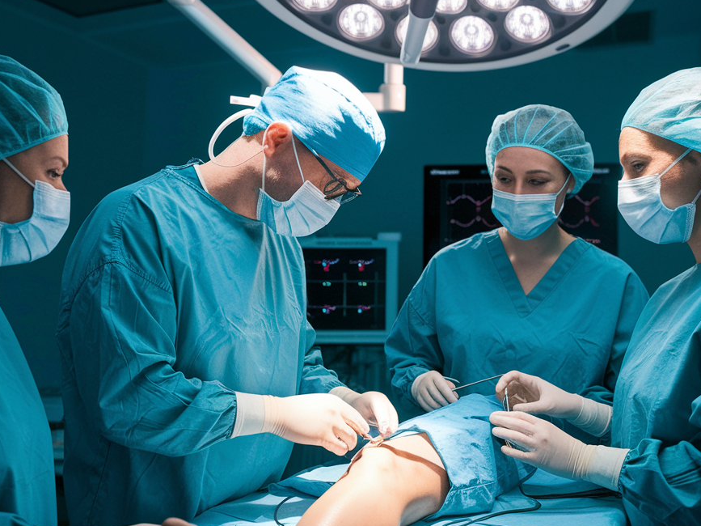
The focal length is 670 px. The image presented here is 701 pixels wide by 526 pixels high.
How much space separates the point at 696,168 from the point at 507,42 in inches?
19.0

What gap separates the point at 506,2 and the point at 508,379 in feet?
2.93

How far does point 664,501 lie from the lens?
1199 mm

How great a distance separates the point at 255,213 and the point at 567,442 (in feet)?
2.78

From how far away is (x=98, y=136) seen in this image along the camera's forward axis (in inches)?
188

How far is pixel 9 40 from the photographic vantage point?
419 cm

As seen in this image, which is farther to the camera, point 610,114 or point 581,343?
point 610,114

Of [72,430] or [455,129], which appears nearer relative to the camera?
[72,430]

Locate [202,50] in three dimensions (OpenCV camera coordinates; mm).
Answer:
(-1072, -1534, 4819)

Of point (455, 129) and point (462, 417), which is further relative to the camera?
point (455, 129)

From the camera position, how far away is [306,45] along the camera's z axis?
15.1ft

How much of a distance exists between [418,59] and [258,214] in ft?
1.63

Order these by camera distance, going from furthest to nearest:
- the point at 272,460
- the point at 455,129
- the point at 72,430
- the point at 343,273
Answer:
the point at 455,129
the point at 343,273
the point at 272,460
the point at 72,430

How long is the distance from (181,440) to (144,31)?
157 inches

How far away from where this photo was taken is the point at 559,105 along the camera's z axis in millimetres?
4266

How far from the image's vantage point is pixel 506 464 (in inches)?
60.9

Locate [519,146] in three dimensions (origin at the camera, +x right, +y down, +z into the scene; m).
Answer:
(0.49, -0.34, 1.98)

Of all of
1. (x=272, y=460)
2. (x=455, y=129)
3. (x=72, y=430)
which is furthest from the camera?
(x=455, y=129)

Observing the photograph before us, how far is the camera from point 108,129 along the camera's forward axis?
4861 millimetres

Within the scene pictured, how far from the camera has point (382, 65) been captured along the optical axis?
14.4 feet

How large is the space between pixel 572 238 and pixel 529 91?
8.25 ft

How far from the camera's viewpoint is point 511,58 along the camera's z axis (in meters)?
1.27

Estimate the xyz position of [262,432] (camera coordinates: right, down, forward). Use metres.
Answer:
(-0.18, 0.35, 1.37)
